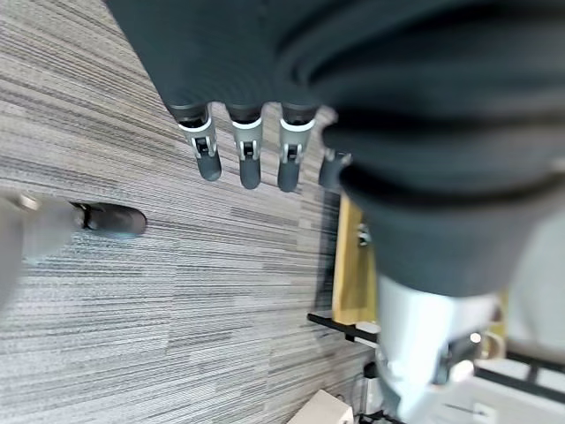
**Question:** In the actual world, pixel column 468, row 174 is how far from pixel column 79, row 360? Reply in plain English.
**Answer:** Measured point to point, pixel column 468, row 174 and pixel column 79, row 360 are 0.722 m apart.

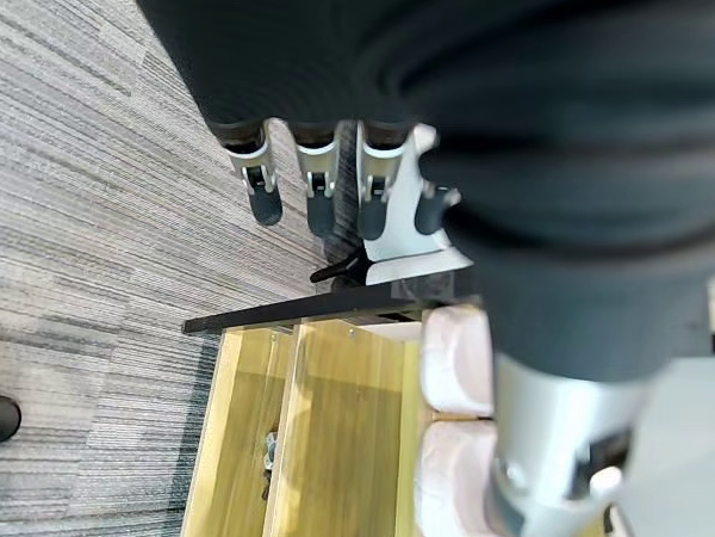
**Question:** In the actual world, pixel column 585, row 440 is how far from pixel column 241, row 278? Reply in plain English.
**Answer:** Measured point to point, pixel column 585, row 440 and pixel column 241, row 278 are 0.671 m apart.

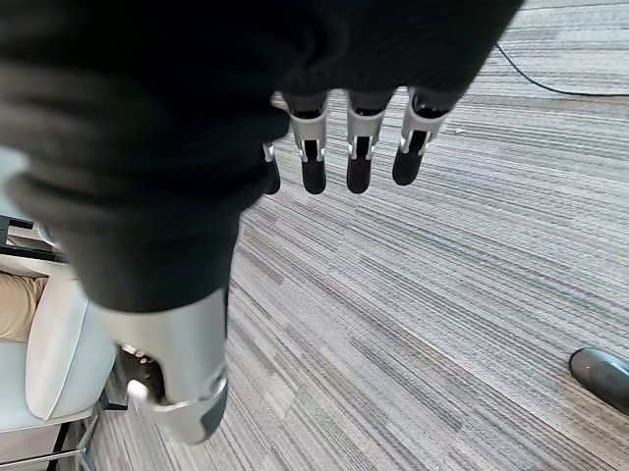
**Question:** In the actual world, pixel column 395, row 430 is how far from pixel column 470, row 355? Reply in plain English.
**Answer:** Measured point to point, pixel column 395, row 430 and pixel column 470, row 355 are 0.213 m apart.

